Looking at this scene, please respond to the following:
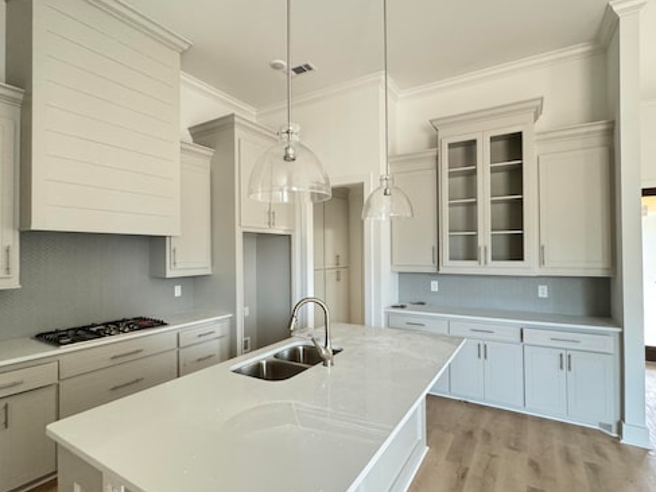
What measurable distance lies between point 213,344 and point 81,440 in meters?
2.18

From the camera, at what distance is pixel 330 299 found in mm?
4881

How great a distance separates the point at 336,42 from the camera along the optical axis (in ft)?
10.3

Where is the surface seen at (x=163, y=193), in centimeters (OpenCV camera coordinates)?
(-135, -43, 286)

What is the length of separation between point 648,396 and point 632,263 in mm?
1834

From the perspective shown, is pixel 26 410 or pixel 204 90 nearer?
pixel 26 410

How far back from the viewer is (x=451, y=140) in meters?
3.59

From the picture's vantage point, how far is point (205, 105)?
12.7ft

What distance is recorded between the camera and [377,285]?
3.79 metres

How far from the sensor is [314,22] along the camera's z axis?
2.85 meters

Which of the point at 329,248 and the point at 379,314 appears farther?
the point at 329,248

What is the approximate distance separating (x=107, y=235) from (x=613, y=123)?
427 cm

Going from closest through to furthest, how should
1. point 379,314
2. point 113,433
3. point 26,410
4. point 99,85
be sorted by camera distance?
1. point 113,433
2. point 26,410
3. point 99,85
4. point 379,314

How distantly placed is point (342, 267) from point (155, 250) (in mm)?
2767

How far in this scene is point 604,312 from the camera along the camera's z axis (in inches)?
132

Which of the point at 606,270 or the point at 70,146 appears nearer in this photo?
the point at 70,146

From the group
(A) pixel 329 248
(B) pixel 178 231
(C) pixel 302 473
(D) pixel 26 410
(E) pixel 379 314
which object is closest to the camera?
(C) pixel 302 473

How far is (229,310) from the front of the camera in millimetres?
3454

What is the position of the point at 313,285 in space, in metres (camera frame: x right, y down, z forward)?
(-0.19, 0.46, 4.18)

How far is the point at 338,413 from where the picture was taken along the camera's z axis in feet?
4.46

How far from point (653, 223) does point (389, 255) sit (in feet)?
11.6

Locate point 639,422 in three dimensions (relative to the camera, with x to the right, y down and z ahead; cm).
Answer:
(229, 131, 272)

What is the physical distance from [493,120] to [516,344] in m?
2.04
